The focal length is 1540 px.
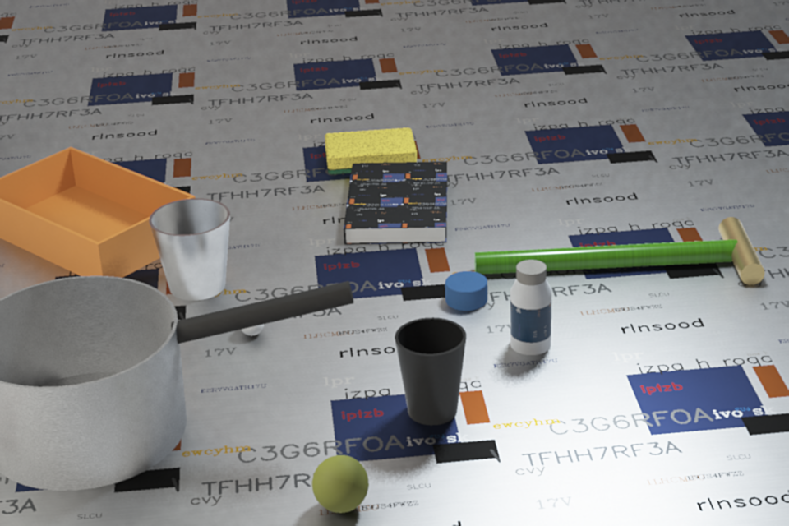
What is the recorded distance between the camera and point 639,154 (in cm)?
199.3

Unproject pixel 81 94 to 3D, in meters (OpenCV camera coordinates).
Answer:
(-0.454, -0.245, 2.238)

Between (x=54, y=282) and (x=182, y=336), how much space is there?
16.7 centimetres

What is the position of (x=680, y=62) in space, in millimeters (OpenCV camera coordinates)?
(418, -294, 2259)

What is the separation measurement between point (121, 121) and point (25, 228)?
1.233ft

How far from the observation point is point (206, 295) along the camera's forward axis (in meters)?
1.712

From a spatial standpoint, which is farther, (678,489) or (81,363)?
(81,363)

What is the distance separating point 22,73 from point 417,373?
1.108 meters

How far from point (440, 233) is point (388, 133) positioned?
0.262 meters

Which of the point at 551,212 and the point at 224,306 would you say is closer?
the point at 224,306

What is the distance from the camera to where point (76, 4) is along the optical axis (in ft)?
8.442

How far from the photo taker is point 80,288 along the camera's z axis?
153.9 centimetres

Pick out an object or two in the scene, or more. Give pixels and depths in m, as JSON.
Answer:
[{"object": "sponge", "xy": [368, 148], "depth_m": 1.981}, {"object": "bottle", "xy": [531, 309], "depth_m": 1.564}]

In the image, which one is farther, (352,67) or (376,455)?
(352,67)

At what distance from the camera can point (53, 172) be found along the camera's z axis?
1935 mm

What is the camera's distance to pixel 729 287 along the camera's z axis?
1695mm

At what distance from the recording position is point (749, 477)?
4.593ft

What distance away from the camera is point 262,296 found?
1.715 meters
